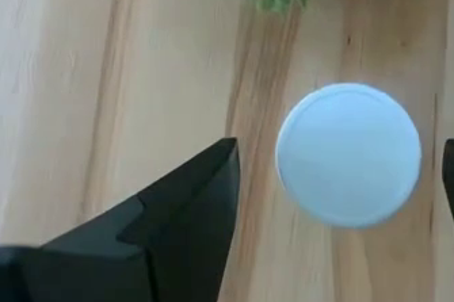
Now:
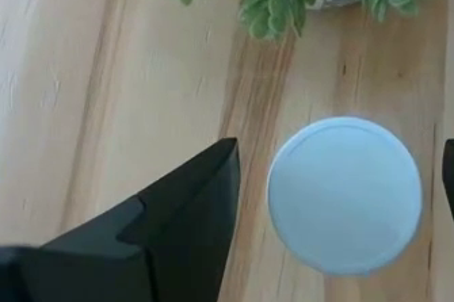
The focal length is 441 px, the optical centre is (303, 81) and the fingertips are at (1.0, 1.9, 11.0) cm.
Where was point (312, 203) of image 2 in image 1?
[318, 163]
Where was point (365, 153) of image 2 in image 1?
[367, 118]
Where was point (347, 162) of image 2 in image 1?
[351, 126]
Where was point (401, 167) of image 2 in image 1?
[402, 130]
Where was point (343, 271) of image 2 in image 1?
[348, 224]
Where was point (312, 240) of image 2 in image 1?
[319, 195]
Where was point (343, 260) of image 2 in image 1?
[348, 215]
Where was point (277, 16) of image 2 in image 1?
out of view
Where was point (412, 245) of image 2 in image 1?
[411, 203]
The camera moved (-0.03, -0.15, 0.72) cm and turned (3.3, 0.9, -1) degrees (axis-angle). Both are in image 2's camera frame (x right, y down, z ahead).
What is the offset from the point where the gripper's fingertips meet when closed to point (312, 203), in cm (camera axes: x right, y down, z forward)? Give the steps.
Same point in image 1: (318, 163)
Lens distortion: small, but there's too little parallax to triangulate reliably
Depth: about 10.2 cm
Right of the camera = (x - centre x) * depth / focal length = (312 - 303) * 10.2 / 441 = 0.2 cm
Down from the camera = (y - centre y) * depth / focal length = (203 - 81) * 10.2 / 441 = 2.8 cm
Offset = (right, down, depth) - fingertips = (0.2, 2.8, 10.2) - (1.0, 1.9, 11.0) = (-0.8, 0.9, -0.8) cm
Is that point where the fingertips would close? yes
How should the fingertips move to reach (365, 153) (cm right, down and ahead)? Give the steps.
Same point in image 1: (367, 118)
Lens distortion: small
Without the rotation = (367, 118) rotated by (-3.3, -0.9, 1) degrees = (359, 145)
Parallax in y = 145 - 153 = -8 px, too small to triangulate
Depth: about 10.4 cm
Right of the camera = (x - centre x) * depth / focal length = (365 - 303) * 10.4 / 441 = 1.5 cm
Down from the camera = (y - centre y) * depth / focal length = (153 - 81) * 10.4 / 441 = 1.7 cm
Offset = (right, down, depth) - fingertips = (1.5, 1.7, 10.4) - (1.0, 1.9, 11.0) = (0.5, -0.2, -0.6) cm
Is that point where the fingertips would close? yes
